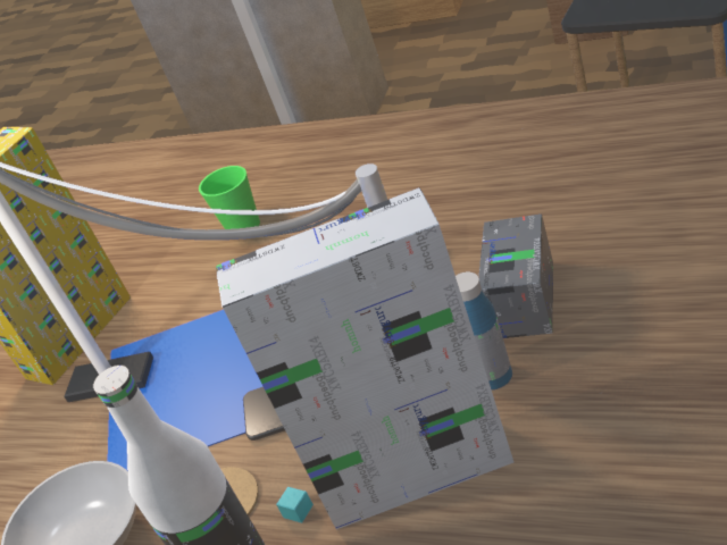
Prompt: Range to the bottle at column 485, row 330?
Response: around 1029 millimeters

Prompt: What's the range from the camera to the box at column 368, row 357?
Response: around 878 millimeters

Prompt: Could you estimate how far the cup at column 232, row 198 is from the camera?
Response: around 1410 millimeters

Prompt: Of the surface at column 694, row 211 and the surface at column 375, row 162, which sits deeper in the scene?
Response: the surface at column 375, row 162

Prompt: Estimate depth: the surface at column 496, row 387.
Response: around 1078 millimeters

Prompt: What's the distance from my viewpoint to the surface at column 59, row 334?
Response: around 1320 millimeters

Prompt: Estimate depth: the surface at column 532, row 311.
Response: around 1102 millimeters

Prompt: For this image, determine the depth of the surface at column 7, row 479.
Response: around 1202 millimeters

